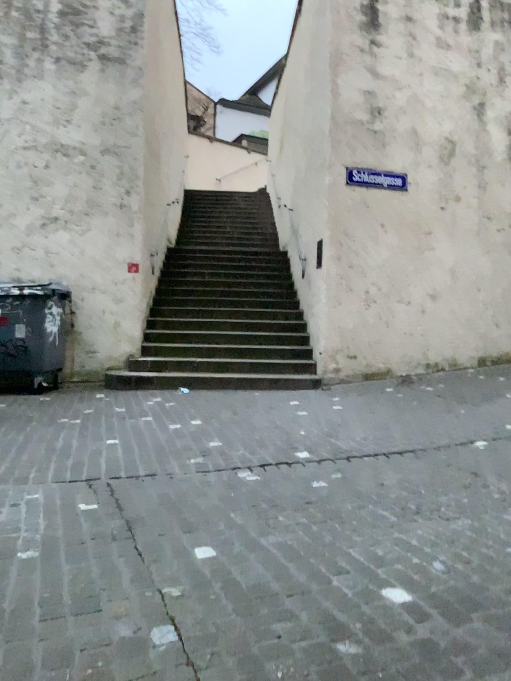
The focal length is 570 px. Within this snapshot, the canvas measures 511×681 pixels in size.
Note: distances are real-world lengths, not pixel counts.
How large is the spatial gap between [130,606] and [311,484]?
1873mm

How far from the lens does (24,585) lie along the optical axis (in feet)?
7.06

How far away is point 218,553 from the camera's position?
2.49 metres

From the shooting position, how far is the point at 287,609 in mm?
2004

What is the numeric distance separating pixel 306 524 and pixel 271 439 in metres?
2.05

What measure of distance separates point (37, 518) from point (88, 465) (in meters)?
1.08

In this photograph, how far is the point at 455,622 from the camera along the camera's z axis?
6.40ft

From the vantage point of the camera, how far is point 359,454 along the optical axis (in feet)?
14.7

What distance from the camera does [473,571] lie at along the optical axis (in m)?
2.34

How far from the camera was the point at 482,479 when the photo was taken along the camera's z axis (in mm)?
3748

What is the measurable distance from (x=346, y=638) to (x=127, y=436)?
3.37 m

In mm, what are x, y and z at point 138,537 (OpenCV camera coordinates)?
(-546, 962, 2668)

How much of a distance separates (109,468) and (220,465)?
788mm

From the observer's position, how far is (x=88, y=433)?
4.93 meters

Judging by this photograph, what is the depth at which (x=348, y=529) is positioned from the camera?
9.29 feet

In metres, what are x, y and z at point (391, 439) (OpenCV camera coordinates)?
(1.20, 0.93, 4.96)

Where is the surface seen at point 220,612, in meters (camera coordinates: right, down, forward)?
(-0.12, 0.97, 1.98)
